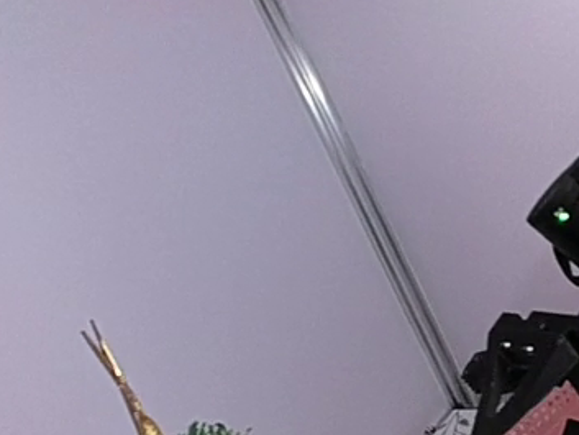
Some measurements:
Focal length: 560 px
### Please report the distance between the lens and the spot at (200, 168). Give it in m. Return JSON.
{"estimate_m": 0.780}

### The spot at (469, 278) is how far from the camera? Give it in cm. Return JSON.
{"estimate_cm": 85.5}

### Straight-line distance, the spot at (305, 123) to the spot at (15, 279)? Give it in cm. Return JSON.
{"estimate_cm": 52.1}

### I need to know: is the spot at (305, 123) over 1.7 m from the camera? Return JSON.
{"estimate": false}

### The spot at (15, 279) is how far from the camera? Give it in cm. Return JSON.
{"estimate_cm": 59.8}

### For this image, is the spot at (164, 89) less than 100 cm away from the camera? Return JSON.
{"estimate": true}

